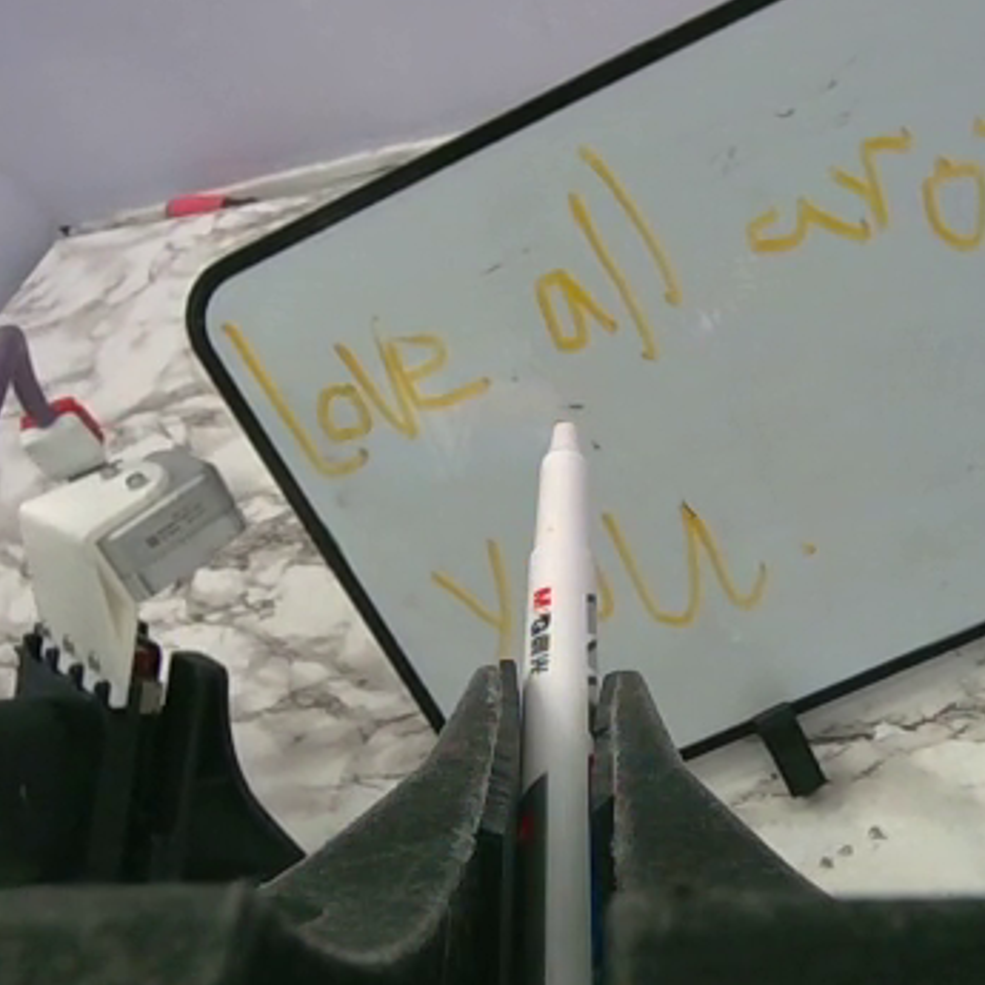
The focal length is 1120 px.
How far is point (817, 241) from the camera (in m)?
0.31
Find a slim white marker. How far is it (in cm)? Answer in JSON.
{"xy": [561, 620], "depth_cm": 15.0}
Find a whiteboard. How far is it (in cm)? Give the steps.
Pixel: (889, 272)
Opposite edges: (663, 39), (960, 637)
Size in the image = √((960 − 663)² + (637 − 39)²) = 668 px
True size ≈ 20.5 cm
Depth = focal length × true size ÷ size in the image = 1120 × 20.5 ÷ 668 = 34.4 cm
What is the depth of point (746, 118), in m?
0.30
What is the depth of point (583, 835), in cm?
11.8
